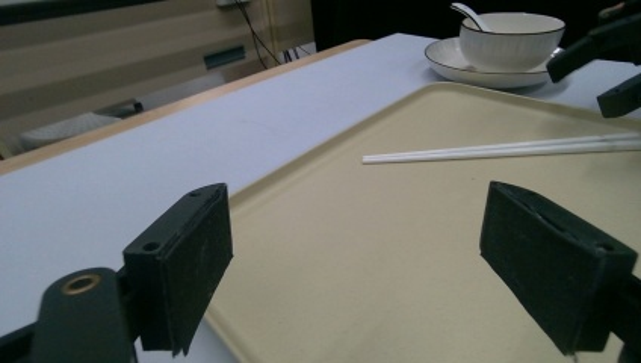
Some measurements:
Measured from the camera, the chopsticks @ <492, 148> is 297 mm away.
Checking pixel <188, 324> against pixel <389, 105>, the farther from the camera turns out to be pixel <389, 105>.
From the camera's viewpoint, the closer of pixel <613, 180> and pixel <617, 120> is pixel <613, 180>.
